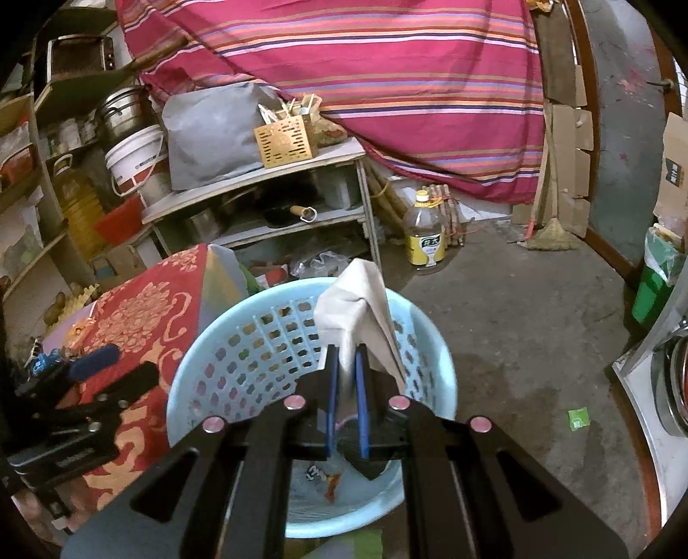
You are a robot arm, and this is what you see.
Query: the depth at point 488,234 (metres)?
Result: Roughly 1.206 m.
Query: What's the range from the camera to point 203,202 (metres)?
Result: 0.832 m from the camera.
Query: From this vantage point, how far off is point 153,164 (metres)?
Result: Close to 0.778 m.
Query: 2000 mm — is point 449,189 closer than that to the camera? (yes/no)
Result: yes
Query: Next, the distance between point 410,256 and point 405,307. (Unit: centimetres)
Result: I get 83.9 cm.
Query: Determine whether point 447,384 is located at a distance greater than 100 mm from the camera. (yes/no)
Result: yes
